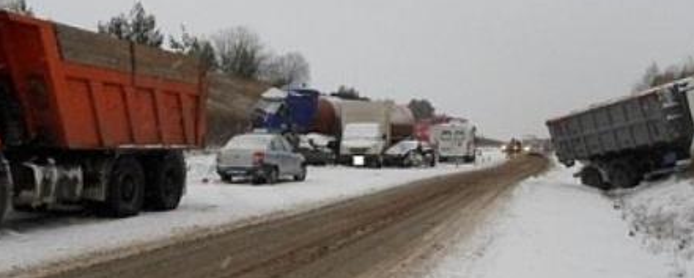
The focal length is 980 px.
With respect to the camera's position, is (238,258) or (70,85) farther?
(70,85)

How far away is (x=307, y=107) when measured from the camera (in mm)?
47255

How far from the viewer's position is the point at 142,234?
45.5 ft

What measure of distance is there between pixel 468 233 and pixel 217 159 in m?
14.2

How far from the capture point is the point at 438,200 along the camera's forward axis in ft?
75.5

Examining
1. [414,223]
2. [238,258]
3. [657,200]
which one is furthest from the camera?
[657,200]

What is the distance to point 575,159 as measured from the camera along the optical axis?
1199 inches

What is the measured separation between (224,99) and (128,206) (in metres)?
58.6

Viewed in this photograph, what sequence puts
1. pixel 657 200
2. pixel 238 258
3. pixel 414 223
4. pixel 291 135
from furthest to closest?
pixel 291 135
pixel 657 200
pixel 414 223
pixel 238 258

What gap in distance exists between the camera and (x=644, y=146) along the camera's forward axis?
27032 millimetres

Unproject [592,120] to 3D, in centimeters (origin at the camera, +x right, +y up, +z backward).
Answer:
(712, 54, -2904)

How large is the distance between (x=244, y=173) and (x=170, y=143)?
9.52 meters

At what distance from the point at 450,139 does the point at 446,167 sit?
30.0 feet

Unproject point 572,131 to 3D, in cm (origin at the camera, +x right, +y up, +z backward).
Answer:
(678, 23, -3014)

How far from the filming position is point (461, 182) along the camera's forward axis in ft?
105

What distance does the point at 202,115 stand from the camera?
64.6 feet

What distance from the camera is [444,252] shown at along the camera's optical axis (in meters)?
12.7

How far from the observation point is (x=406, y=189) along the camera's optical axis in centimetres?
2793

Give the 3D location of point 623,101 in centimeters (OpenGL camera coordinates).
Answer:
(770, 105, -2790)

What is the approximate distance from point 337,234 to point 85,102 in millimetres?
4475

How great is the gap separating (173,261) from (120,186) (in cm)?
590

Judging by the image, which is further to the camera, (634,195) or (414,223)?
(634,195)
